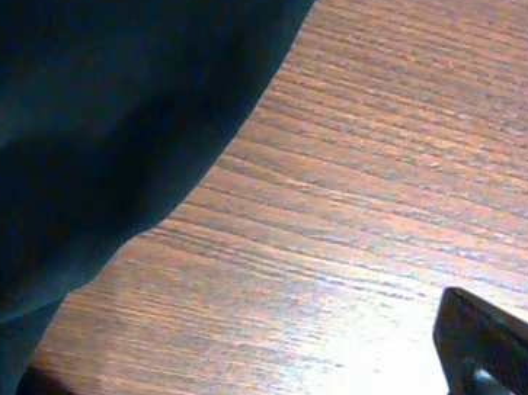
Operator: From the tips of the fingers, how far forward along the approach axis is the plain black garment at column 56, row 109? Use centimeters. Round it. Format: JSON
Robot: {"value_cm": 5}
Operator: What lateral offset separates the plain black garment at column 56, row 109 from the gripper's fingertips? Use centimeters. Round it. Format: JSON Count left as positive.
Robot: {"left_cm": 4}
